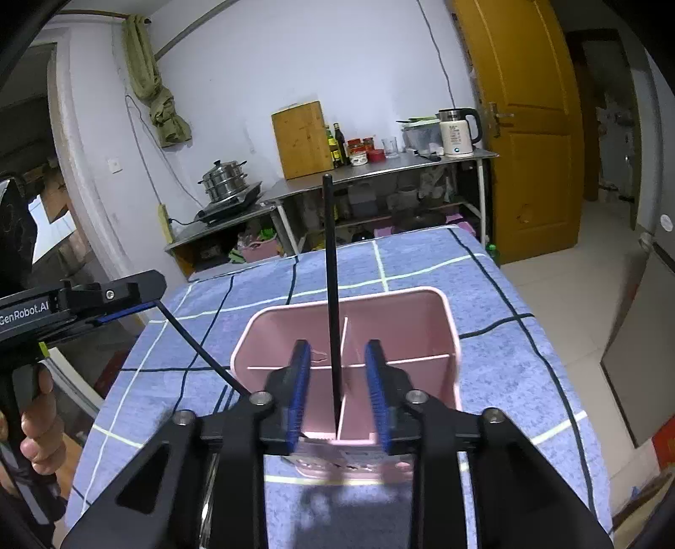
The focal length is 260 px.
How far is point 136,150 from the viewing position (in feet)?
3.364

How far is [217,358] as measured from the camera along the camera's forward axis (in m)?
0.375

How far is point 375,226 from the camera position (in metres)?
1.507

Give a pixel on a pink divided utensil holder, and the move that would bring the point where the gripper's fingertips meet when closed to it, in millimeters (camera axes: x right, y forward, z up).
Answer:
(439, 321), offset (70, 37, 11)

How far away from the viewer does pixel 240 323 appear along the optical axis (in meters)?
0.435

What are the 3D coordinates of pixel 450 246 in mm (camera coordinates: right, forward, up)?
(214, 446, 70)

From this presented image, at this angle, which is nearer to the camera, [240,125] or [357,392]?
[357,392]

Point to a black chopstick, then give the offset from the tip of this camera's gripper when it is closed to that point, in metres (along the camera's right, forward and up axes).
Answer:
(331, 270), offset (-0.003, -0.010, 0.043)

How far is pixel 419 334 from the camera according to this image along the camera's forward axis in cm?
19.1

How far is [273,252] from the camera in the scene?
4.280 feet

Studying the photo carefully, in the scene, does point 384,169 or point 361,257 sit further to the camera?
point 384,169

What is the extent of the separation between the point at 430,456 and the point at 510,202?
60.96 inches

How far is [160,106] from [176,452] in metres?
1.860

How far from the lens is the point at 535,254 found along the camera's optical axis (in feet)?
4.368

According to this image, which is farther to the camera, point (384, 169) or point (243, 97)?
point (243, 97)

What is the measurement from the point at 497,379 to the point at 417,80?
5.298 ft

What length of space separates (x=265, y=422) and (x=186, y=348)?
0.434 metres

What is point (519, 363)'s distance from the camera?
223mm

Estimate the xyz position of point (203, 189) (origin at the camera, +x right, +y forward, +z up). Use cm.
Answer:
(-90.3, 153.4, 64.7)
